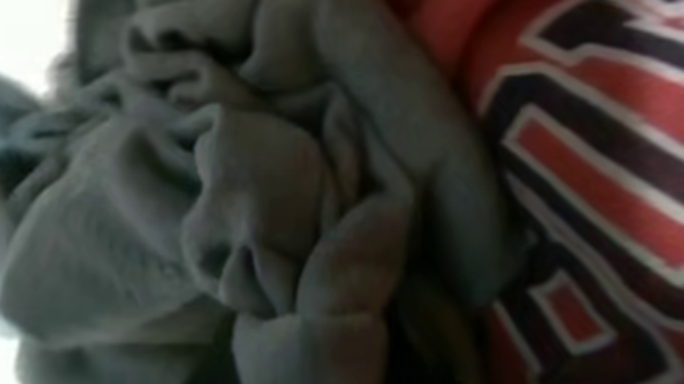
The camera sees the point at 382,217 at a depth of 3.7in.
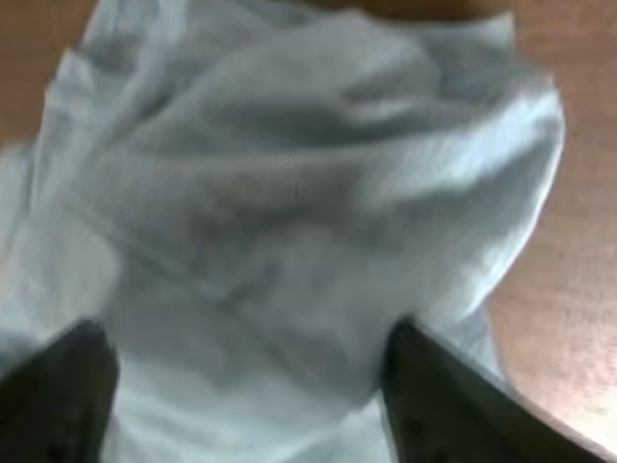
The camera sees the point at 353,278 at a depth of 4.2in.
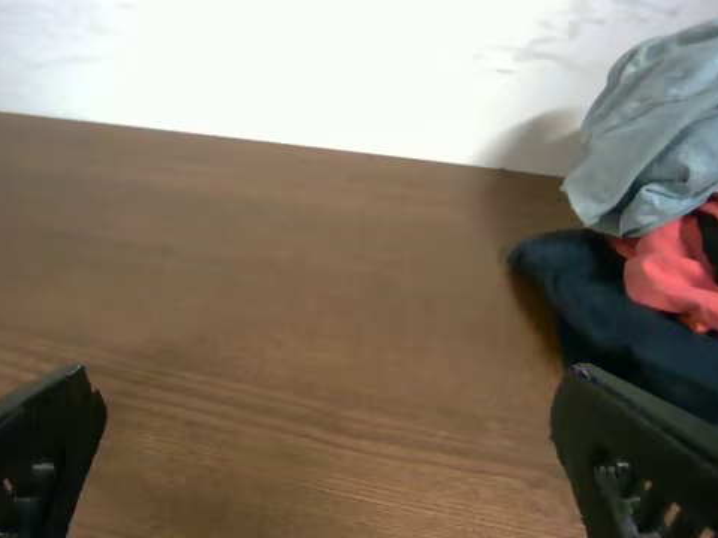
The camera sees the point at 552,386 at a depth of 13.2in.
